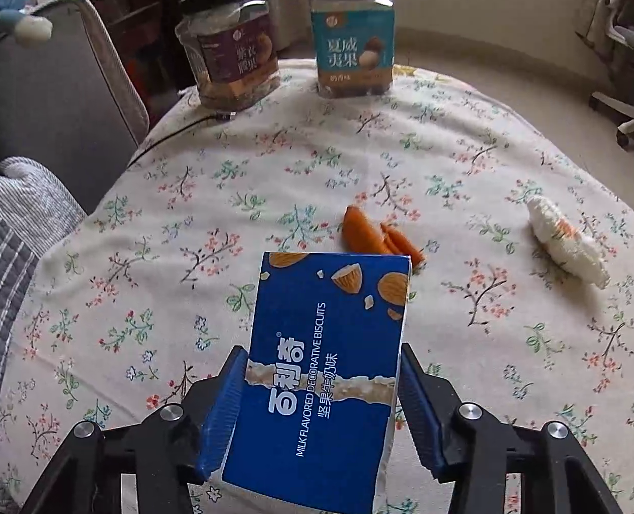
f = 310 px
Q: The surface at [203, 317] farther than the surface at [401, 482] by? I need it in cm.
A: Approx. 7 centimetres
Q: Which object, the surface at [422, 402] or the surface at [137, 300], has more distance to the camera?
A: The surface at [137, 300]
Q: What depth does the camera see the surface at [334, 238] at? I need it in cm.
A: Approx. 23 centimetres
Q: How far back from the lens is the surface at [131, 322]? I need it in cm.
A: Approx. 20 centimetres
Q: dist the surface at [422, 402] to the surface at [297, 405]? I need it in cm.
A: Approx. 4 centimetres
Q: How much distance separates the camera from the surface at [297, 405]? I need it in cm.
A: Approx. 9 centimetres
